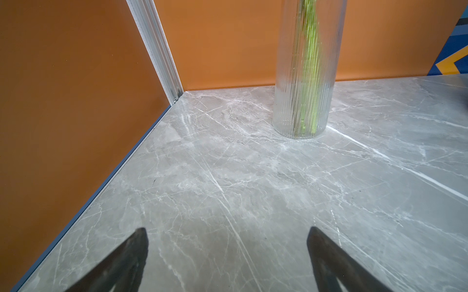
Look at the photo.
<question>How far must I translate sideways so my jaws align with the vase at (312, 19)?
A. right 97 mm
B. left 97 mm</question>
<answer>A. right 97 mm</answer>
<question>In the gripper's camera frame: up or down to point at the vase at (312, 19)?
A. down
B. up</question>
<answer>B. up</answer>
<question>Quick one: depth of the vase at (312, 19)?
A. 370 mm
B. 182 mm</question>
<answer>B. 182 mm</answer>
